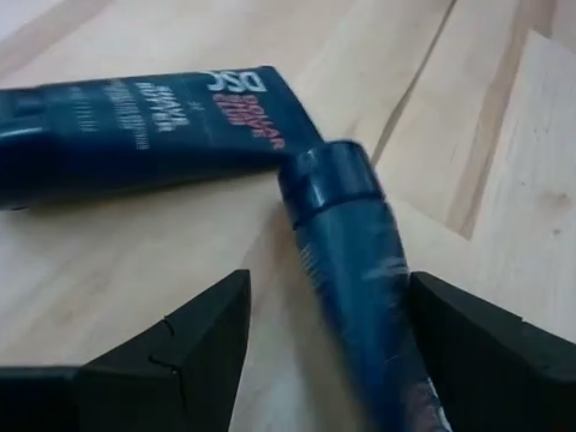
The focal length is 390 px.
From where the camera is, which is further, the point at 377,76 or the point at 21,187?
the point at 377,76

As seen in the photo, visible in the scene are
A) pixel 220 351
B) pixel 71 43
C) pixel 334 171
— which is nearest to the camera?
pixel 220 351

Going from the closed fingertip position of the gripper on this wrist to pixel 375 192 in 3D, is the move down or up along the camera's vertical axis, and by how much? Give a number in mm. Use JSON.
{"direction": "up", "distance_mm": 27}

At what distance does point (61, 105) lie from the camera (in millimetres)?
94

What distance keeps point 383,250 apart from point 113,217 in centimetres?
7.7

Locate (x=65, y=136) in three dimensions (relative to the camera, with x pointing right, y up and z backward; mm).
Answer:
(-53, 19, -93)

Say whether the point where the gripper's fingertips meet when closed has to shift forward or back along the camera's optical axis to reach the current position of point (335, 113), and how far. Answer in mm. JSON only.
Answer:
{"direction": "forward", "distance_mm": 43}

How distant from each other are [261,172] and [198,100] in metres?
0.030

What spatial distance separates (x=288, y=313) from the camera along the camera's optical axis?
0.373 feet

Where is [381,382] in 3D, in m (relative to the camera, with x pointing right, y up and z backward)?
(0.022, -0.039, -0.090)

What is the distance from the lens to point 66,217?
110mm

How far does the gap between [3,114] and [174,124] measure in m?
0.039

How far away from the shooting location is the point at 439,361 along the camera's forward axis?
3.42 inches

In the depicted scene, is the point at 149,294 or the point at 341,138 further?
the point at 341,138

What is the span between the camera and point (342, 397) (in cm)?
10.7

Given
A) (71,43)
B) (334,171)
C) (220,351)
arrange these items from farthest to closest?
(71,43) > (334,171) > (220,351)

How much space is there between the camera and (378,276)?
97 millimetres

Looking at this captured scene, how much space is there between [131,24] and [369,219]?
11.7 centimetres

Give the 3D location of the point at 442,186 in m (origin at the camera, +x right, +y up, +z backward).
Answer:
(0.060, 0.011, -0.149)

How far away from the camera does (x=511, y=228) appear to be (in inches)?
5.84

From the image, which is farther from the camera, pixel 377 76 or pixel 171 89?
pixel 377 76

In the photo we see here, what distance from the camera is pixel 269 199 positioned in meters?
0.128

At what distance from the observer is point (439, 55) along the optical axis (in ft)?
0.603

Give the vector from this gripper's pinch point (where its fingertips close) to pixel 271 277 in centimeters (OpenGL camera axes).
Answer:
(-1.7, 0.2, -0.8)

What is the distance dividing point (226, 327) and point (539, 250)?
0.422ft

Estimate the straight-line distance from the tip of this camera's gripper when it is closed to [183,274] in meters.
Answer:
0.042

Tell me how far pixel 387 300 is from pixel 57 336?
0.272 ft
